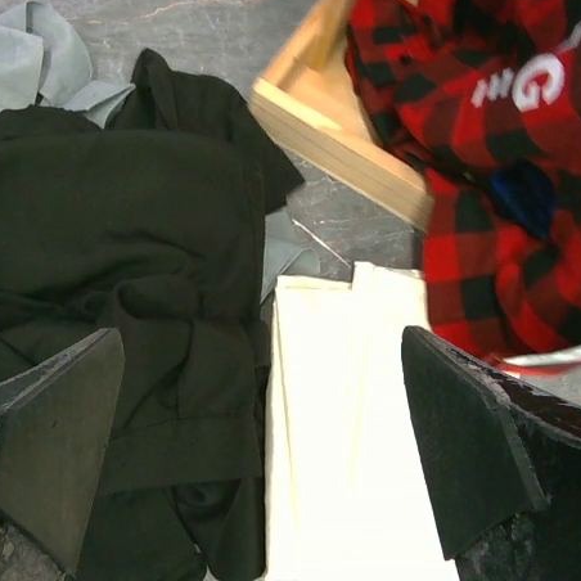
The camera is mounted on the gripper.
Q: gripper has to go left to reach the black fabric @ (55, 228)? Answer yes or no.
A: Yes.
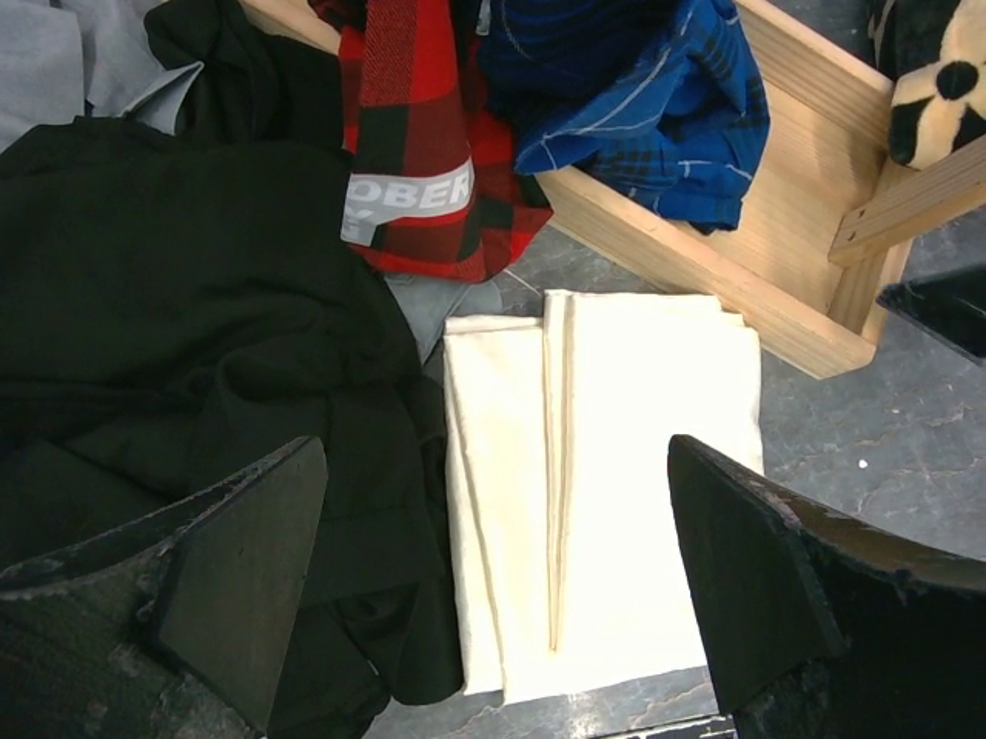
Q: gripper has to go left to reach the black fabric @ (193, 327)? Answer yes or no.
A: Yes.
